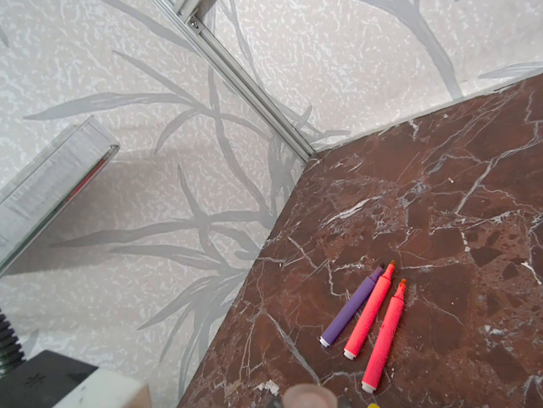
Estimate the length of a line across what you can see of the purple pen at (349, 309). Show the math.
Actual size ~ 11.8 cm
Endpoints: (322, 345), (382, 268)
Size in pixels = sqrt((382 - 322)**2 + (345 - 268)**2) = 98 px
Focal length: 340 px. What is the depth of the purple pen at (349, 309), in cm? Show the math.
Distance from the camera = focal length * actual size / size in pixels = 340 * 11.8 / 98 = 40.9 cm
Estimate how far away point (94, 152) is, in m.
0.51
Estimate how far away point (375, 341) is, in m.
0.39
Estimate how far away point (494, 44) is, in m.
0.49
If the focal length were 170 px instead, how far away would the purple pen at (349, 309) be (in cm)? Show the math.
Distance from the camera = focal length * actual size / size in pixels = 170 * 11.8 / 98 = 20.5 cm
